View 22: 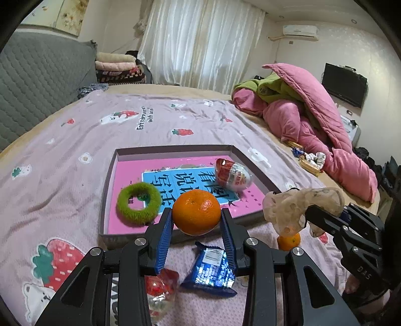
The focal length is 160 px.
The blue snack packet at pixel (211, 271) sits 152 mm from the camera.
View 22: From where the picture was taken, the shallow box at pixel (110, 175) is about 255 mm away.
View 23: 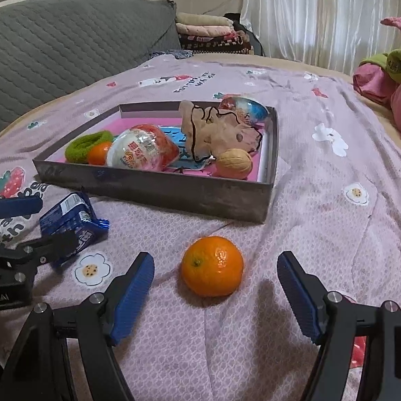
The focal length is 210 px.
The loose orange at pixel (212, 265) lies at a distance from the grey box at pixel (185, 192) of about 72 mm.
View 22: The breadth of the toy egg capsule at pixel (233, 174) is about 73 mm.
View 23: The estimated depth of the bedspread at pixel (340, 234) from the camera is 160 mm.
